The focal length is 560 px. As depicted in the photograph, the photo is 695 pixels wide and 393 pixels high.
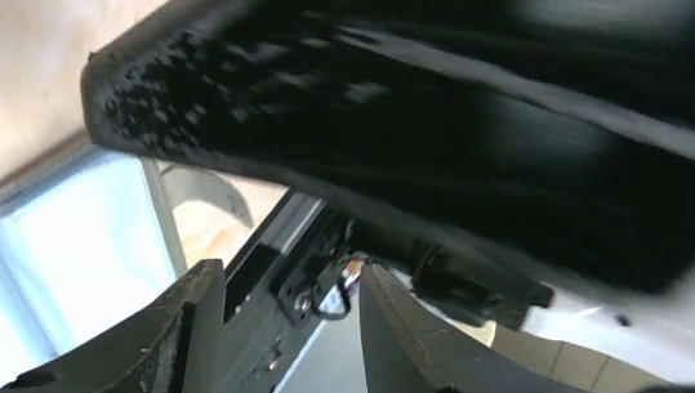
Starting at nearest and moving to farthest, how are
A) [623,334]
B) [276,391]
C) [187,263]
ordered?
[187,263], [623,334], [276,391]

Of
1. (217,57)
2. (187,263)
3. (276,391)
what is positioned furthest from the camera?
(276,391)

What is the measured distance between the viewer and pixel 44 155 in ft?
0.637

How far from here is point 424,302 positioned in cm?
38.3

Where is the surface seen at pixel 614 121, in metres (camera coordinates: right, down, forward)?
(0.030, -0.009, 0.067)

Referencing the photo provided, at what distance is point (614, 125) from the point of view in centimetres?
6.8

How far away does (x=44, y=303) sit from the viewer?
207 millimetres

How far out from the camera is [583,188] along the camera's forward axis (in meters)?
0.076

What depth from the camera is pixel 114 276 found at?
0.808 ft

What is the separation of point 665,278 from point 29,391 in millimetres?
76

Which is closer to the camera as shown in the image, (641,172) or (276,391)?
(641,172)

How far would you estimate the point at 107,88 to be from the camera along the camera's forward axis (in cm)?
6.5

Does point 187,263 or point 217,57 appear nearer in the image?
point 217,57

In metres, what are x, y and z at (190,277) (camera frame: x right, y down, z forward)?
(-0.037, 0.019, 0.126)

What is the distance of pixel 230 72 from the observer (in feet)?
0.212

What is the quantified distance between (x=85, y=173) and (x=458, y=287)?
0.242 meters

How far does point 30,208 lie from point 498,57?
18.1 cm

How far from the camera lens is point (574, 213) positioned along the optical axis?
0.252 ft

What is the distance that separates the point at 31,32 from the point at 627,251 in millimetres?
183

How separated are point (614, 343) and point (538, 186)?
12.05 inches

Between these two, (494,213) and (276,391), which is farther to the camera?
(276,391)

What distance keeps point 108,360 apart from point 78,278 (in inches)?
6.74

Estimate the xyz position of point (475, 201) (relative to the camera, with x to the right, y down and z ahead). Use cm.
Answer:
(1.7, 0.1, 7.7)
